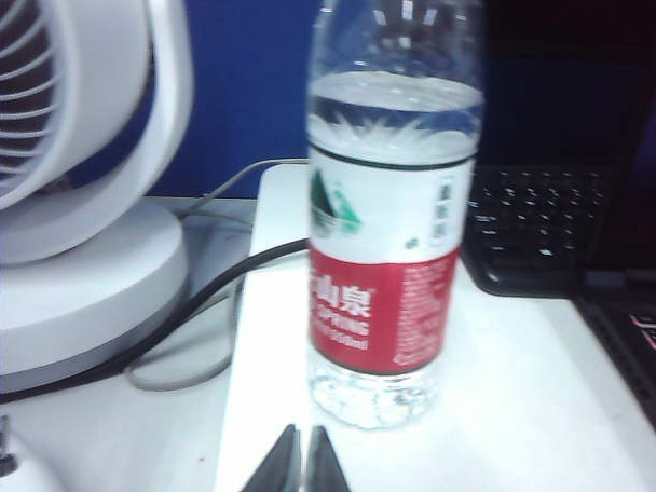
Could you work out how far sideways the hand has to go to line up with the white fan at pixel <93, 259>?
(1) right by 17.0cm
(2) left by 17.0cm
(2)
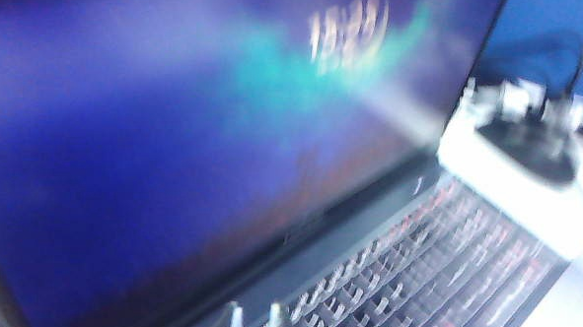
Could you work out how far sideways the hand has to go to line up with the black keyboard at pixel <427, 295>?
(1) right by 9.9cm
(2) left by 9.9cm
(1)
